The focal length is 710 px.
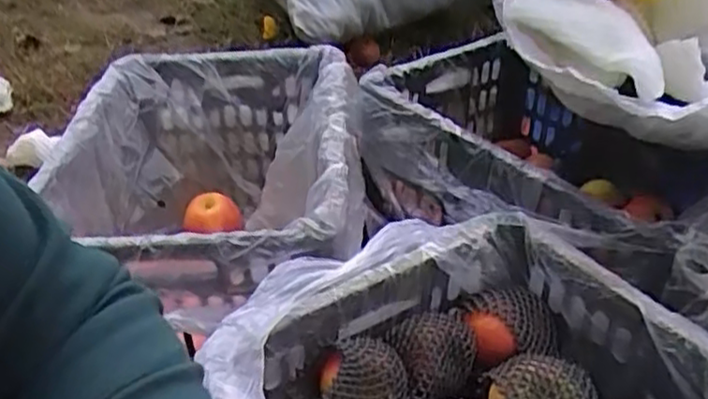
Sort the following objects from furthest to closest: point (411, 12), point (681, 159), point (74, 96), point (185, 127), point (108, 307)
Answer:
point (411, 12) > point (74, 96) > point (185, 127) > point (681, 159) > point (108, 307)

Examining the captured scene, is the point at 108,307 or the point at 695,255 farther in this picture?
the point at 695,255

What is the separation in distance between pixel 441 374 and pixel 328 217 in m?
0.189

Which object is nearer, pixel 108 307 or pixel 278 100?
pixel 108 307

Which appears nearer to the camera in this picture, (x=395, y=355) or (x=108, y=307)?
(x=108, y=307)

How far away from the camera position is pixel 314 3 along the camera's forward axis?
175.6 centimetres

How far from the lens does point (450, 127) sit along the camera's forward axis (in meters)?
0.897

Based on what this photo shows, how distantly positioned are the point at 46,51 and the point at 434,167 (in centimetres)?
145.5

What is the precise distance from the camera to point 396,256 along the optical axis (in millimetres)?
675

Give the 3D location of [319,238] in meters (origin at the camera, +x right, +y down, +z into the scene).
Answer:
(-0.034, 0.039, 0.701)

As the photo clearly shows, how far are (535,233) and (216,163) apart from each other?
0.647m

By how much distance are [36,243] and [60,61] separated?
171.1 centimetres

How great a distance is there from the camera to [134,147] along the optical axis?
1066 mm

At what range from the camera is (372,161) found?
102.1 cm

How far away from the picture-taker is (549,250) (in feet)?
2.228

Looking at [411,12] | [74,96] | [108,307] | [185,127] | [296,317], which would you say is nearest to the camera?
[108,307]

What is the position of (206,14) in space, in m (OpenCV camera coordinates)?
(-0.473, -0.594, 2.266)

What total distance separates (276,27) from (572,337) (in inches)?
58.26

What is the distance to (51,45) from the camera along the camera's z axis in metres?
1.987

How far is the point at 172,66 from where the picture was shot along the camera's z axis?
1132mm

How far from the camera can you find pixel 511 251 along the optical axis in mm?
708

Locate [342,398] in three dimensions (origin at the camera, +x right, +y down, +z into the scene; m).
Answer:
(-0.010, 0.166, 0.588)

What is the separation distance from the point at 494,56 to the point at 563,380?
0.708 m
